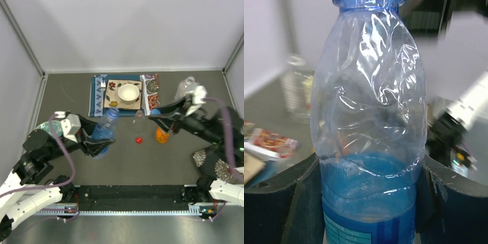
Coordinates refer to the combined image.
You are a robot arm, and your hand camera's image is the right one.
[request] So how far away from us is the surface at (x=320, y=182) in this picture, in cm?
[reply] 8.1 centimeters or so.
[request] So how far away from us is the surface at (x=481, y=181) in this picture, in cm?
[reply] 56.8 centimeters or so.
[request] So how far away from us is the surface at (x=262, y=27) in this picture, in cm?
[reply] 80.9 centimeters or so.
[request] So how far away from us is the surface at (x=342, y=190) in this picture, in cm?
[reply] 8.8 centimeters or so.
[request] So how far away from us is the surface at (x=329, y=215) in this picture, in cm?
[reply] 9.2 centimeters or so.
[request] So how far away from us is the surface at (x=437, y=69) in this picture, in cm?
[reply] 78.8 centimeters or so.
